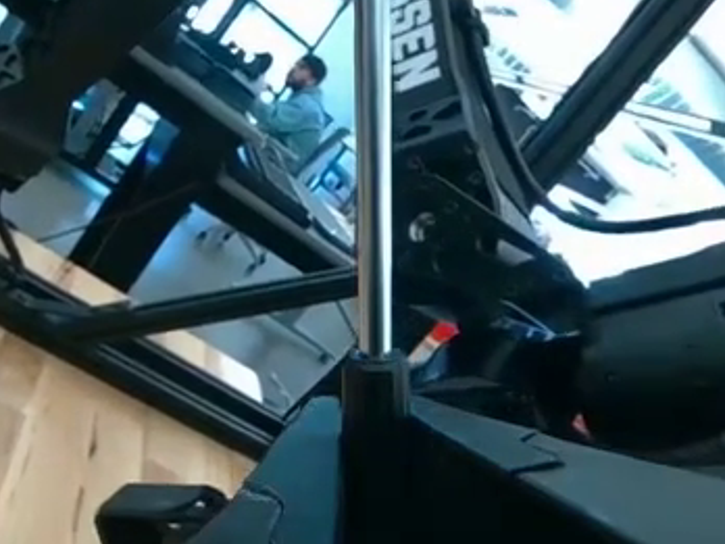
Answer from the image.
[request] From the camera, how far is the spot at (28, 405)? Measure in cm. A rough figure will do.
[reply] Somewhere near 43 centimeters.
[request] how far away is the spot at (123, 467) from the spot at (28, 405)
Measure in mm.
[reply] My estimate is 78 millimeters.
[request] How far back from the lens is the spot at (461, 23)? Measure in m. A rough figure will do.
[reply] The camera is 0.28 meters from the spot at (461, 23).
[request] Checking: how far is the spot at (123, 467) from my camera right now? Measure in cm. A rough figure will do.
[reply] Depth: 45 centimeters.
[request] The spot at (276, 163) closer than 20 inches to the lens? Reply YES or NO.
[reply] NO
